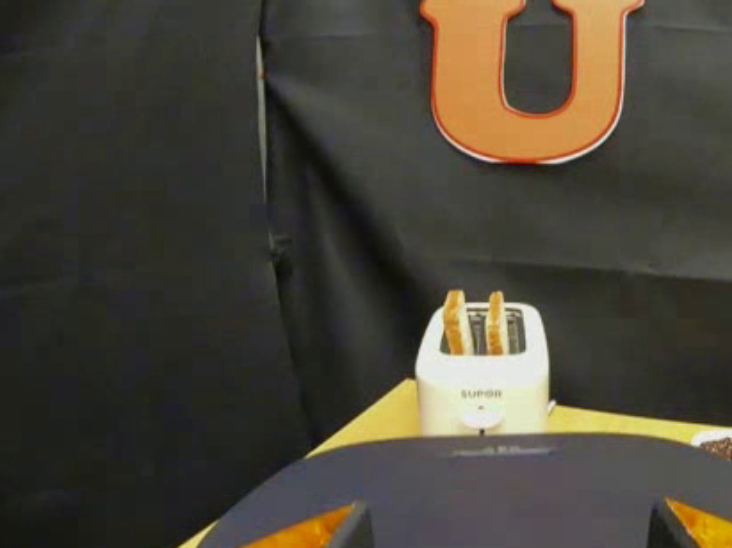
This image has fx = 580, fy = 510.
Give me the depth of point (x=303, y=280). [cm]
Point (x=303, y=280) sits about 93.7 centimetres away.
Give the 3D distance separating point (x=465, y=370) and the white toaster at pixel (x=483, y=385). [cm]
My estimate is 2.3 centimetres.
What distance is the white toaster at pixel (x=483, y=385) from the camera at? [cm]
The white toaster at pixel (x=483, y=385) sits about 45.0 centimetres away.
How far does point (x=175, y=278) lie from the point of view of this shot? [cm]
81.8 centimetres, roughly.
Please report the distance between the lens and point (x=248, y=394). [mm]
Roughly 919 millimetres.
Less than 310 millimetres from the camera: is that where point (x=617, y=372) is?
nope
